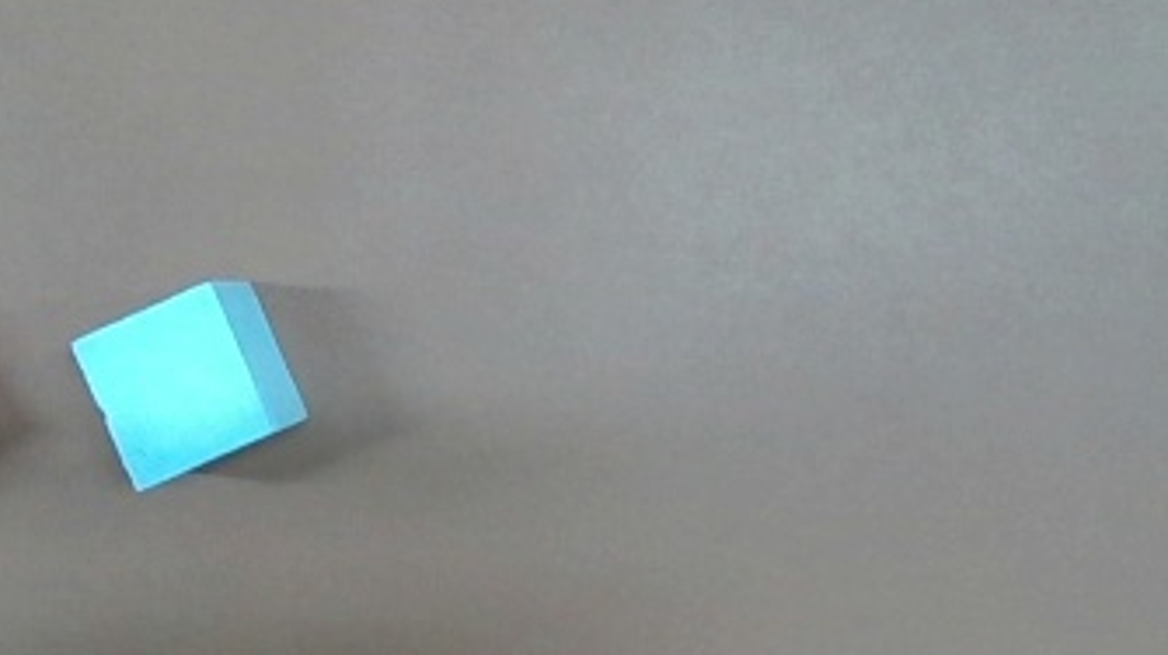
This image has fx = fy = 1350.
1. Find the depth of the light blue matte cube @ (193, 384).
I'd say 0.496 meters.
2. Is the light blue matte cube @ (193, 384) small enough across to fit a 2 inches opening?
no
